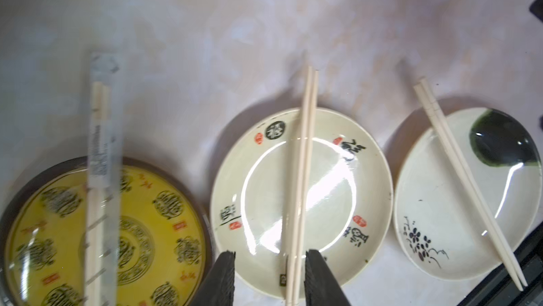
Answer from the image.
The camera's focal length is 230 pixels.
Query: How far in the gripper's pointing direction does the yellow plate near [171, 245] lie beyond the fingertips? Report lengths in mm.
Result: It's 67 mm.
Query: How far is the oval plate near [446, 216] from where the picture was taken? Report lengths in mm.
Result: About 221 mm.
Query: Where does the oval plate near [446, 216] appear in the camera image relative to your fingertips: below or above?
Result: The oval plate near [446, 216] appears above the fingertips in the camera image.
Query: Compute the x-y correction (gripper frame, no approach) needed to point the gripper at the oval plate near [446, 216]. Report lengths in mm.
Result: It's 174 mm right and 77 mm down in the gripper's frame.
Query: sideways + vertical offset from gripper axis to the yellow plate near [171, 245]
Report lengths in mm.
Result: Shift 79 mm left and 71 mm down.
